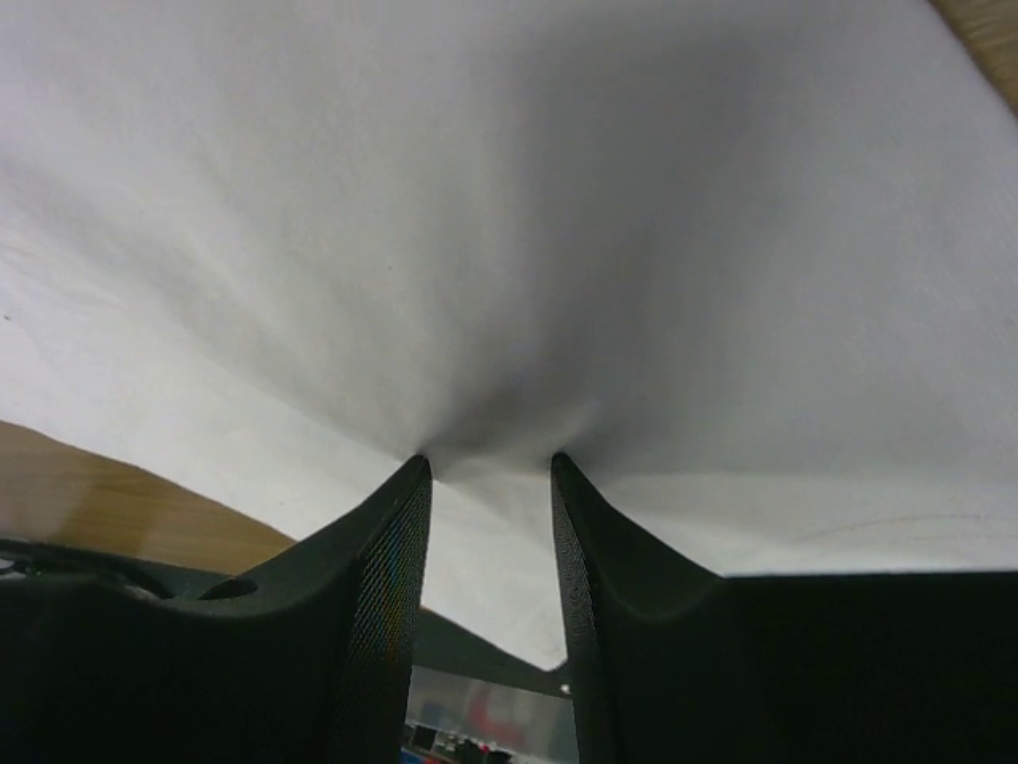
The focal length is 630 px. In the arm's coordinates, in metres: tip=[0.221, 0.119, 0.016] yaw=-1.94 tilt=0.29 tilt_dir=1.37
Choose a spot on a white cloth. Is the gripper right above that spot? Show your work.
White cloth: pixel (691, 245)
Going straight down, the gripper lands at: (494, 448)
Offset right in the picture ≈ 0.032 m
Offset up in the picture ≈ 0.069 m
Picture right, in the arm's axes = (cos(yaw), sin(yaw)) = (cos(-1.94), sin(-1.94)) = (-0.361, -0.933)
Picture up, in the arm's axes = (-sin(yaw), cos(yaw)) = (0.933, -0.361)
Move = offset right * picture right + offset up * picture up = 0.032 * (-0.361, -0.933) + 0.069 * (0.933, -0.361) = (0.053, -0.055) m
Goal = tip + move = (0.221, 0.119) + (0.053, -0.055) = (0.274, 0.064) m
Length of the move = sqrt(0.053^2 + (-0.055)^2) = 0.076 m
Lined up (within 0.02 m)? 0.076 >= 0.02, so no
